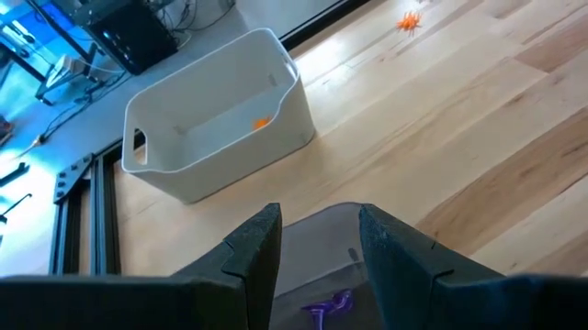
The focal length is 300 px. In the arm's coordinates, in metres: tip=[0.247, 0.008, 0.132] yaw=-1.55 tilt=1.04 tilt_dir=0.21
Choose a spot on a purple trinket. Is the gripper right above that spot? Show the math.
Purple trinket: pixel (327, 307)
Where the gripper would land: (371, 307)
Offset right in the image ~ -0.032 m
Offset up in the image ~ 0.003 m
Image right, in the arm's axes = (cos(yaw), sin(yaw)) = (cos(-1.55), sin(-1.55)) = (0.021, -1.000)
Image up, in the arm's axes = (-sin(yaw), cos(yaw)) = (1.000, 0.021)
Move = offset right * image right + offset up * image up = -0.032 * (0.021, -1.000) + 0.003 * (1.000, 0.021) = (0.002, 0.032) m
New position = tip + move = (0.247, 0.008) + (0.002, 0.032) = (0.249, 0.040) m
Length of the move = sqrt(0.002**2 + 0.032**2) = 0.032 m
Lined up (within 0.02 m)? 0.032 >= 0.02, so no
